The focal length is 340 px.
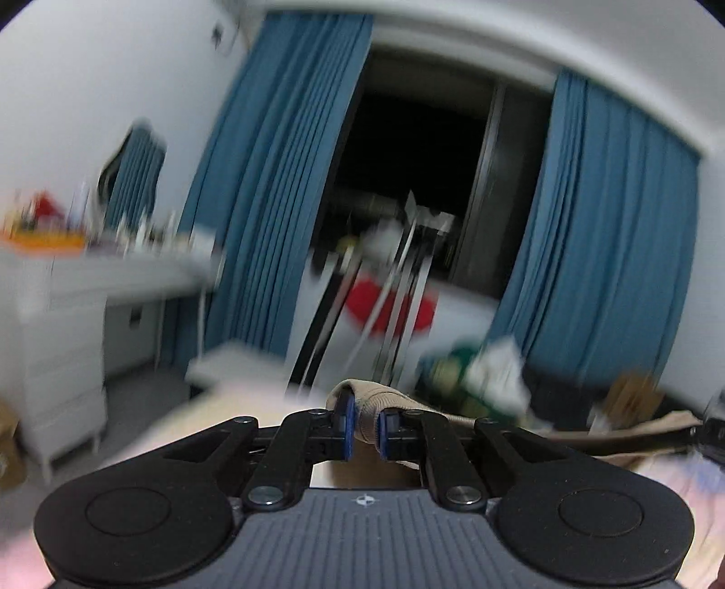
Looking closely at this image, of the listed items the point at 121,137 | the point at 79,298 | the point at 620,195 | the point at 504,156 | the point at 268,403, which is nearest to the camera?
the point at 268,403

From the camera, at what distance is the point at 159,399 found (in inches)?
62.14

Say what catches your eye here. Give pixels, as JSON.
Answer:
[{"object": "tan shirt", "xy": [385, 397]}]

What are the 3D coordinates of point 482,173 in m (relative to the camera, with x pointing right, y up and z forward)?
(0.717, 0.846, 1.809)

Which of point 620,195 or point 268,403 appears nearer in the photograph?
point 268,403

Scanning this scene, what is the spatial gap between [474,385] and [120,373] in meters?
1.902

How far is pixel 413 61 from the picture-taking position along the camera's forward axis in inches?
70.42

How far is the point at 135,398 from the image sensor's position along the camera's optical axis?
149.4 cm

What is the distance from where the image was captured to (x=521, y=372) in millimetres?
1310

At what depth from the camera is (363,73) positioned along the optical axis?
1802 mm

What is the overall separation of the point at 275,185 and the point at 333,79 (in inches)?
31.24

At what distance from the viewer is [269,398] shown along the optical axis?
60.9 centimetres

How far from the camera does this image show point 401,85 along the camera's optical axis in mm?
1854

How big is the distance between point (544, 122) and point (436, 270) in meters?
1.242

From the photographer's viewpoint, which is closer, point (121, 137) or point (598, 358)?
point (121, 137)

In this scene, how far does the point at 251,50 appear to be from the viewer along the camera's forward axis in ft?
5.401

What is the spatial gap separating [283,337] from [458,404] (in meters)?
1.063

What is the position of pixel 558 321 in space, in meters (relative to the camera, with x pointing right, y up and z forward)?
(1.046, -0.034, 1.597)
